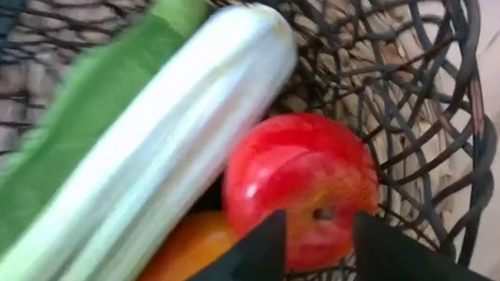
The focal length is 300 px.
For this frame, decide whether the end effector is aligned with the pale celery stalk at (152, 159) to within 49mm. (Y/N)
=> N
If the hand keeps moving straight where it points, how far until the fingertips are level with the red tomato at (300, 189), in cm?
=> 4cm or so.
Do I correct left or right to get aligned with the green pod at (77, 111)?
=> Confirmed: left.
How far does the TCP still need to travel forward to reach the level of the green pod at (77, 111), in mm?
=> Estimated 58mm.
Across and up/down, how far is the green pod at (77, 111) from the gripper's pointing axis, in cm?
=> You'd move 12cm to the left and 3cm up.
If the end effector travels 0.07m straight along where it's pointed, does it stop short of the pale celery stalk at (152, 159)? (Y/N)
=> N
